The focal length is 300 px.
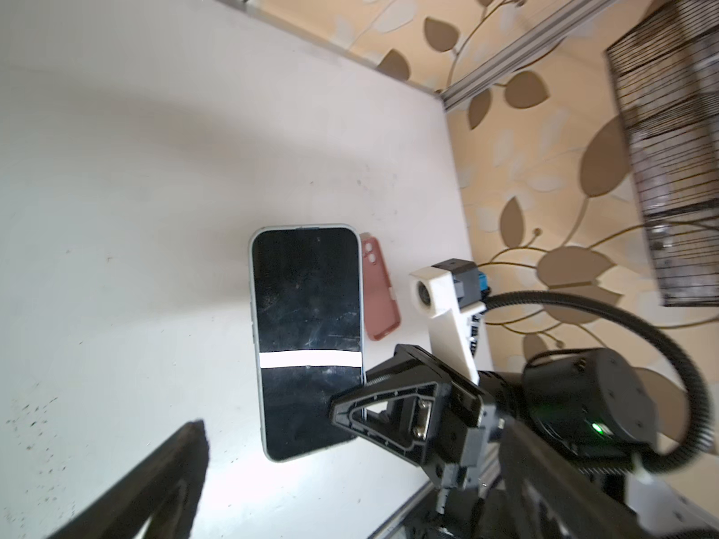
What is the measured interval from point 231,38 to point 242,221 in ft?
0.781

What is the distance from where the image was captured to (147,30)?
1.098 ft

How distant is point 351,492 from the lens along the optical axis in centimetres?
41.3

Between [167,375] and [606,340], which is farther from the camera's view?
[606,340]

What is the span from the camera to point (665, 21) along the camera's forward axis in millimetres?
481

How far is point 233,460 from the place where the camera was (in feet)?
1.065

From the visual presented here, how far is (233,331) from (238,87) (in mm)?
297

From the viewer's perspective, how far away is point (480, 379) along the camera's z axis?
265mm

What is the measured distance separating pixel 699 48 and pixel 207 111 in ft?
2.313

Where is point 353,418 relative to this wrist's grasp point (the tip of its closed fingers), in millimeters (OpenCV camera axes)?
(-3, 51, 124)

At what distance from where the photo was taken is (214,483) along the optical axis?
311 mm

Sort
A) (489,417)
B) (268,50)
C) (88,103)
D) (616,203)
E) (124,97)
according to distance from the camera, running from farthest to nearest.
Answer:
(616,203), (268,50), (124,97), (88,103), (489,417)

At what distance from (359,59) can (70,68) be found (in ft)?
1.447

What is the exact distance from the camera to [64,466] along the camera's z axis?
0.243m

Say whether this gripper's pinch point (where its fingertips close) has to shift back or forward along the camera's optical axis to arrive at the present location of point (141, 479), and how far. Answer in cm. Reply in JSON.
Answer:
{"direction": "back", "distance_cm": 2.7}

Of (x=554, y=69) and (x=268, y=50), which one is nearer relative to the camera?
(x=268, y=50)

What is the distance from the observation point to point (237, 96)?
392mm

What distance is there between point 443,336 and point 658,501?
224 millimetres

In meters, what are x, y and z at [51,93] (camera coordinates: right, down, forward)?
(-0.285, -0.153, 0.273)

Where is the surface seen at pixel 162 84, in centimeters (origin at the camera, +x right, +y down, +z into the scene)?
(-22.3, -19.6, 33.6)

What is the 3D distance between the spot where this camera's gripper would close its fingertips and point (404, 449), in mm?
157

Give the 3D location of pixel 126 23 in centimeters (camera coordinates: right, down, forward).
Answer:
(-25.4, -25.1, 32.3)

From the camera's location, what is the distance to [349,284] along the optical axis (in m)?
0.216

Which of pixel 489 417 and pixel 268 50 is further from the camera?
pixel 268 50

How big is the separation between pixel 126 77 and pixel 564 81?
0.745 m

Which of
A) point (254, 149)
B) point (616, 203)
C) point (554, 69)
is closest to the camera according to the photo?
point (254, 149)

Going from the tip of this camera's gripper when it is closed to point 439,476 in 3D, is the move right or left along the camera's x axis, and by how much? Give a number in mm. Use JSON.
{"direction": "right", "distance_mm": 61}
